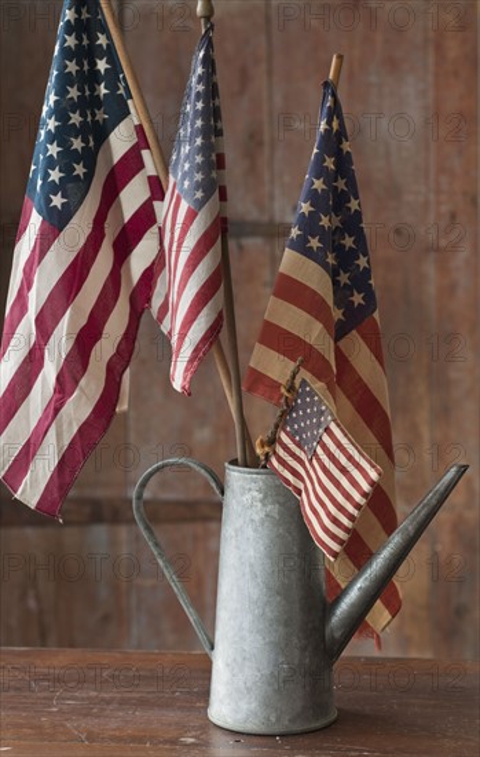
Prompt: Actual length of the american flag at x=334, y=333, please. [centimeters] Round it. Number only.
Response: 61

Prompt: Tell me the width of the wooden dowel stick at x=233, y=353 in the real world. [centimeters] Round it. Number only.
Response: 1

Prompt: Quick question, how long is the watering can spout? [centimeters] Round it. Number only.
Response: 25

